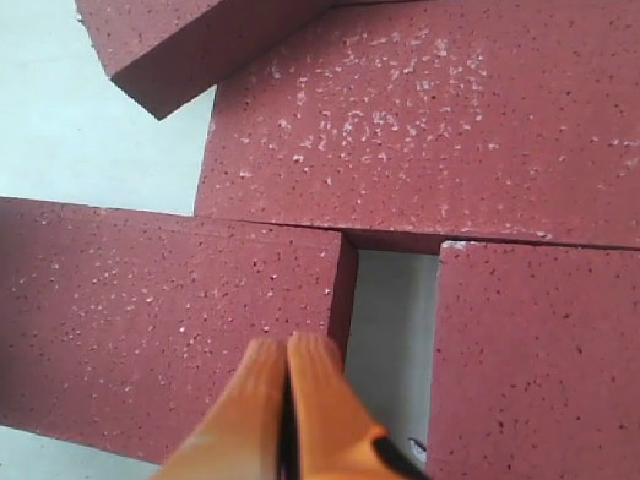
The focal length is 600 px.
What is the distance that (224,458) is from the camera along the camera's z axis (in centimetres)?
7.5

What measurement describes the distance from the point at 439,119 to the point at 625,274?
0.104 m

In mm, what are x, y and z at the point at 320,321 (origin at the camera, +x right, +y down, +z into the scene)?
(0, 38, 283)

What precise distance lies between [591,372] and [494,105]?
122mm

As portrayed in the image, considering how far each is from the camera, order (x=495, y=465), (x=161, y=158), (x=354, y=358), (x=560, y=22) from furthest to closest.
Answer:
(x=161, y=158)
(x=354, y=358)
(x=560, y=22)
(x=495, y=465)

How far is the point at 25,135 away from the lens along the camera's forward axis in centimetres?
42.1

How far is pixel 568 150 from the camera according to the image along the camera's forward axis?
0.267m

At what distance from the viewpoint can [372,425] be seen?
8.6cm

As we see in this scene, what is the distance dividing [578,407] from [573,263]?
57 mm

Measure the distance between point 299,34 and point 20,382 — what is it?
0.786ft

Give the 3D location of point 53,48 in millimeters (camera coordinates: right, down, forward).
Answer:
(-194, -140, 430)

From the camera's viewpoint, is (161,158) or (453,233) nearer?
(453,233)

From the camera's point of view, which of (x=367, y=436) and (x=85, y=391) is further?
(x=85, y=391)

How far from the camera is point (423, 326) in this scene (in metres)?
0.312

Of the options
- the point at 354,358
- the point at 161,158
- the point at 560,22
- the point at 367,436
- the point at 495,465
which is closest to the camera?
the point at 367,436

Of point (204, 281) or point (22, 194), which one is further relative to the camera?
point (22, 194)

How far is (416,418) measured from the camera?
0.304 meters

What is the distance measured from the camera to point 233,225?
1.008 ft

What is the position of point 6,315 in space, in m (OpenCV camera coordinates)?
(-0.175, 0.042, 0.335)

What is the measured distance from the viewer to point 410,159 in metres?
0.288

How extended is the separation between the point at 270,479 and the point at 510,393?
0.662 ft

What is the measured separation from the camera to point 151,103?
0.317 m

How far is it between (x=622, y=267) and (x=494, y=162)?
67 millimetres
